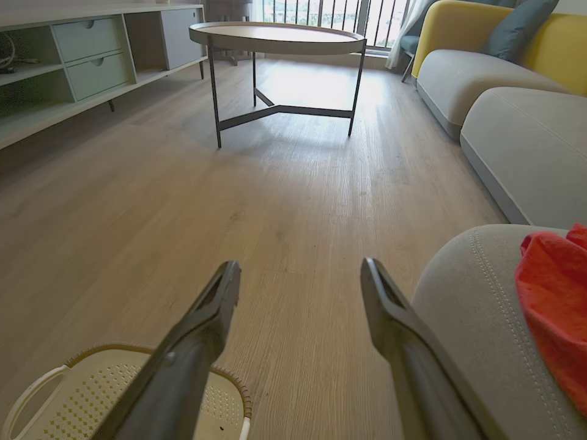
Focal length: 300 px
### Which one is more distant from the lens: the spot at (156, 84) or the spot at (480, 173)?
the spot at (156, 84)

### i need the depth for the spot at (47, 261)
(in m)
roughly 0.826 m

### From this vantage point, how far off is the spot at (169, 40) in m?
roughly 1.846 m

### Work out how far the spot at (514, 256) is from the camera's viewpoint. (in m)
roughly 0.379 m

